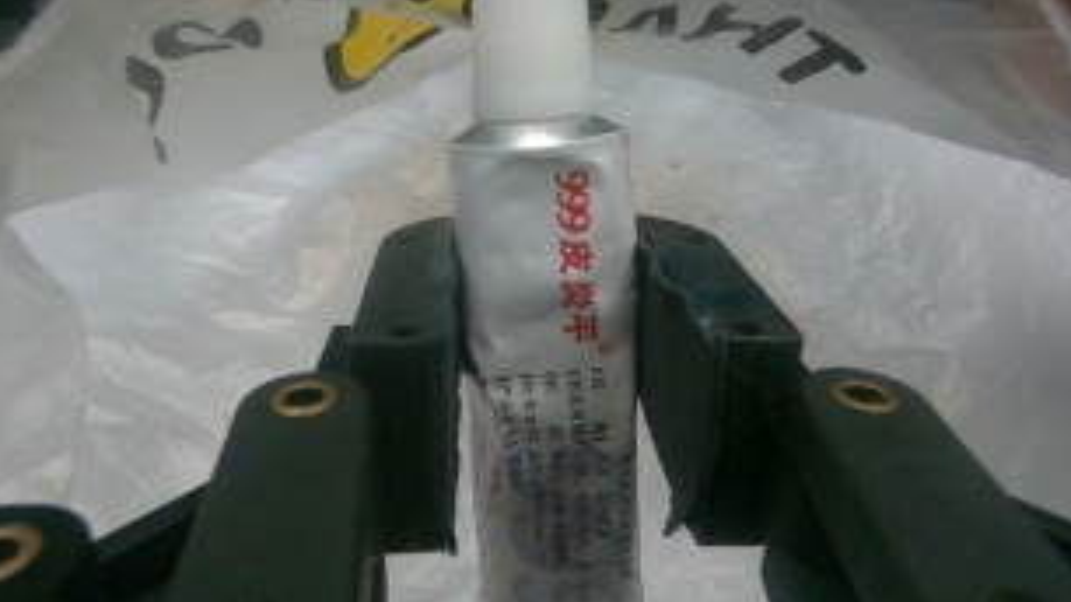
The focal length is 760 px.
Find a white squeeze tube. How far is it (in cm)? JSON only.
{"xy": [544, 197], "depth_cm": 8.5}
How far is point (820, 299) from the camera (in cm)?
28.3
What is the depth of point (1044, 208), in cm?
30.7
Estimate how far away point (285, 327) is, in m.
0.27
